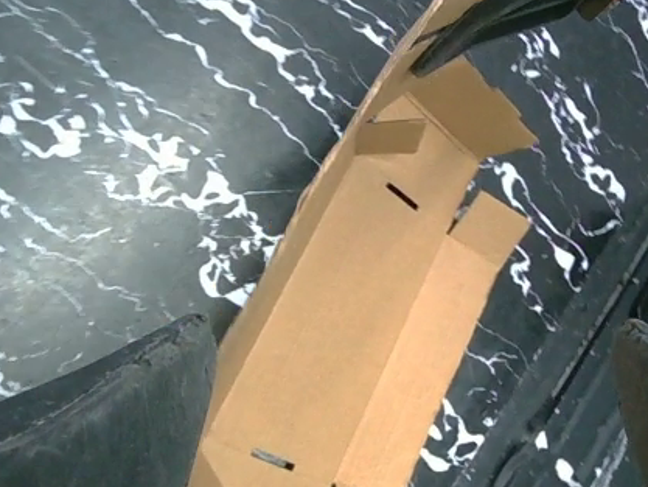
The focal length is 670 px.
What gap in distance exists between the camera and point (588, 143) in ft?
1.67

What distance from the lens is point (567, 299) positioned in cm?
48.5

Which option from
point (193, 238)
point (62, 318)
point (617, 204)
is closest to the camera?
point (62, 318)

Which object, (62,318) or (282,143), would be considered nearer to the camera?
(62,318)

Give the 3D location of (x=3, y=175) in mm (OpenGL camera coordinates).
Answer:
(-166, 36, -380)

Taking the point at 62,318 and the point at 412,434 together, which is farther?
the point at 412,434

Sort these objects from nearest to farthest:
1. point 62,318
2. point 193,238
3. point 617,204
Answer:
point 62,318, point 193,238, point 617,204

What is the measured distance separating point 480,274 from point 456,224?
38mm

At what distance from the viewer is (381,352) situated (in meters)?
0.42

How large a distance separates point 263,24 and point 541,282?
10.34 inches

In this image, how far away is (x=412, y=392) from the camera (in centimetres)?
42.8

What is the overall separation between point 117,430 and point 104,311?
0.29 m

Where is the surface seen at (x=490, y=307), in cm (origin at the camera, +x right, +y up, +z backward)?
(11.8, -4.5, -46.3)

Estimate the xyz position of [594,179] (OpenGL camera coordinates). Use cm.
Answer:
(21.4, 5.1, -50.8)

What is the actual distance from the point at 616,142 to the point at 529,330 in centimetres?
17.8

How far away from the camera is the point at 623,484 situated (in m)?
0.47

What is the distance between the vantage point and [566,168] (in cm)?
50.0

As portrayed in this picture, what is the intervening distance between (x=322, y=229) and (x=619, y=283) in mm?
254

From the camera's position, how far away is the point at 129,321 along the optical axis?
38.9cm

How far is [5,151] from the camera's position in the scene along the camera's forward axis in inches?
15.02

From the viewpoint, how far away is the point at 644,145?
1.742 feet

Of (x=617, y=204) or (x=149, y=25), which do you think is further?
(x=617, y=204)

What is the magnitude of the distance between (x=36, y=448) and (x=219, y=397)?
296mm
